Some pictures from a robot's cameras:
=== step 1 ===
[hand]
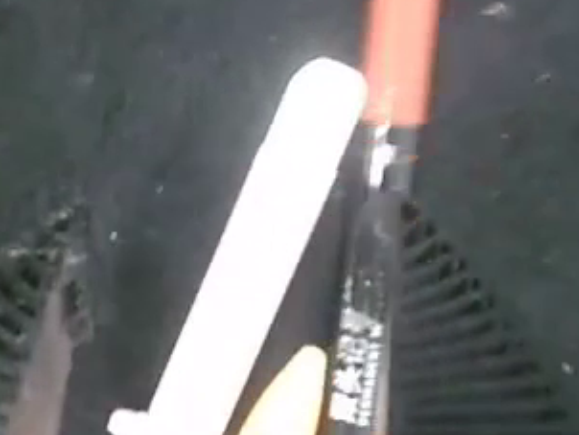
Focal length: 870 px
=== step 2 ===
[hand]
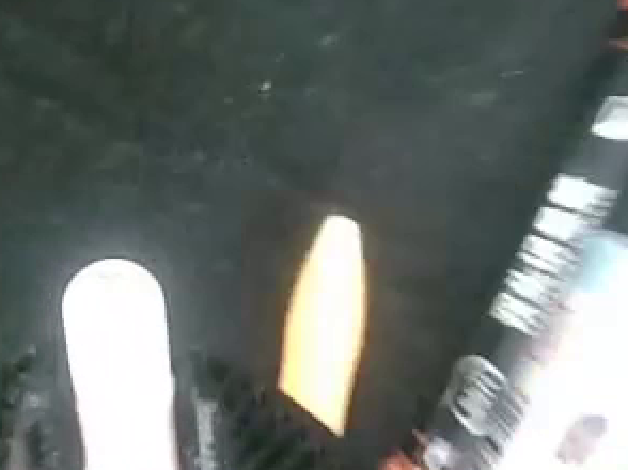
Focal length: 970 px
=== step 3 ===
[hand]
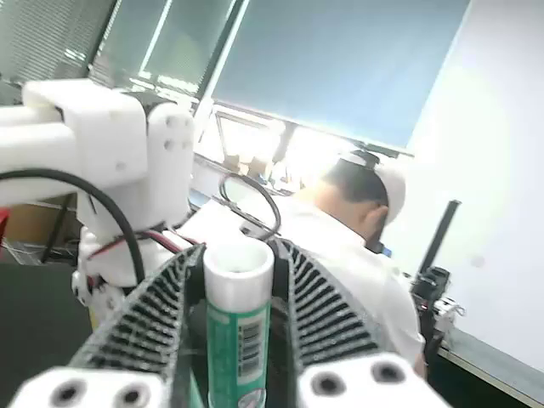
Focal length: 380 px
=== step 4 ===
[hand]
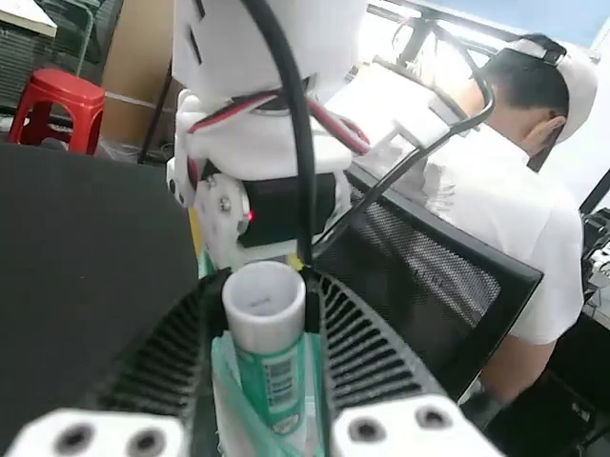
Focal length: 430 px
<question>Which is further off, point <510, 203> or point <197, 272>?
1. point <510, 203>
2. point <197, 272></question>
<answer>1</answer>
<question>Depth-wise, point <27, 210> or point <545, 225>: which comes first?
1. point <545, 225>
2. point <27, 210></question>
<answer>2</answer>
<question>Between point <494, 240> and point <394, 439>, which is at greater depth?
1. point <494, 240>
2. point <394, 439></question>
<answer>1</answer>
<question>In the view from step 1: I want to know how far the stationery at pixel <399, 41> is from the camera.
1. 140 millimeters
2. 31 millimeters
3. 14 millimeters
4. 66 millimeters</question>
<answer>1</answer>
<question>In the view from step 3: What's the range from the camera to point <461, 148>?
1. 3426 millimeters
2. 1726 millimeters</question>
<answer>2</answer>
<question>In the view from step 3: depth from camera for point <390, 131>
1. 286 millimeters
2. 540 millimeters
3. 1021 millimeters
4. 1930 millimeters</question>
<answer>4</answer>
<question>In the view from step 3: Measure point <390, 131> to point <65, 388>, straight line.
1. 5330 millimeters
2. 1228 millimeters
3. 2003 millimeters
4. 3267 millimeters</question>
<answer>3</answer>
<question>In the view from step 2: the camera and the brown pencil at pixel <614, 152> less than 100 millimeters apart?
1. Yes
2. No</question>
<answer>2</answer>
